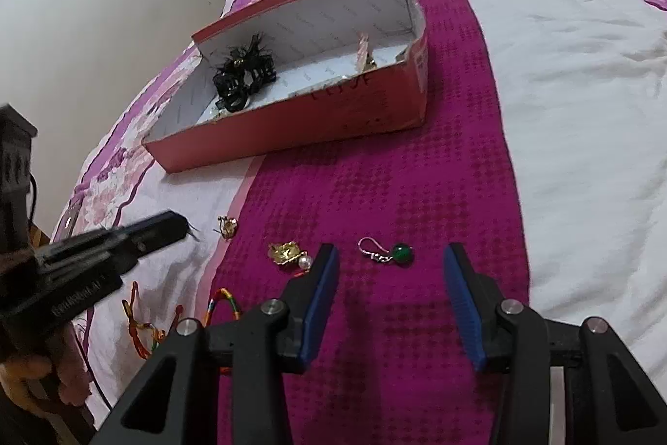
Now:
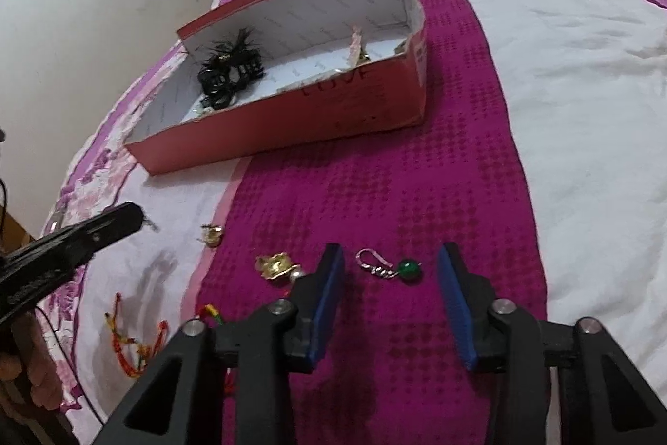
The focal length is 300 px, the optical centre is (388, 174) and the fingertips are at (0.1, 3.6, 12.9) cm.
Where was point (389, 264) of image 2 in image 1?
[386, 250]
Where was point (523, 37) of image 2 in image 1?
[520, 42]
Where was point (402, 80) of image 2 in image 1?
[403, 86]
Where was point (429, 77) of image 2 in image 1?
[430, 83]
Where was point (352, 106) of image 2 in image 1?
[357, 109]
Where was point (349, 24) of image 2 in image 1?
[357, 31]
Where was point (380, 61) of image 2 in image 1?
[383, 68]
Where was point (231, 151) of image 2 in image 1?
[245, 150]
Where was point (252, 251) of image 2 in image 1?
[264, 240]
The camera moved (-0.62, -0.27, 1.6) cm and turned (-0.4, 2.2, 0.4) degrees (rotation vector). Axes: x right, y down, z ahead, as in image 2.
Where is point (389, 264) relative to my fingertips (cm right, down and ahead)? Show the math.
In image 1: (386, 250)
Lens distortion: small
Corrected for the turn = (386, 250) rotated by (0.4, -2.2, -0.4) degrees = (375, 248)
Parallax in y = 248 - 264 = -16 px
Pixels from centre = 248 - 174 = 74 px
Depth = (focal length × move down - pixels from centre × move ahead) / parallax = (300 × (-0.27) - 74 × 1.6) / (-16) = (-81 - 118.4) / (-16) = -199.4 / (-16) = 12.5 cm
Right of the camera = (x - centre x) × depth / focal length = (389 - 388) × 12.5 / 300 = 0.0 cm
Down from the camera = (y - centre y) × depth / focal length = (264 - 174) × 12.5 / 300 = 3.8 cm
From the fingertips = (right, down, depth) - fingertips = (0.0, 3.8, 12.5) - (0.1, 3.6, 12.9) = (-0.1, 0.2, -0.4) cm
Between the fingers? yes
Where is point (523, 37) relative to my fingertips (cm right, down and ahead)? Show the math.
In image 1: (520, 42)
Lens distortion: significant, but it mostly cancels in the depth
Corrected for the turn = (520, 42) rotated by (0.4, -2.2, -0.4) degrees = (506, 41)
Parallax in x = 506 - 523 = -17 px
Pixels from centre = 506 - 388 = 118 px
Depth = (focal length × move right - pixels from centre × move ahead) / parallax = (300 × (-0.62) - 118 × 1.6) / (-17) = (-186 - 188.8) / (-17) = -374.8 / (-17) = 22.0 cm
Right of the camera ≈ 11.5 cm
Down from the camera ≈ -11.7 cm
From the fingertips = (right, down, depth) - fingertips = (11.5, -11.7, 22.0) - (0.1, 3.6, 12.9) = (11.4, -15.3, 9.1) cm
Between the fingers? no
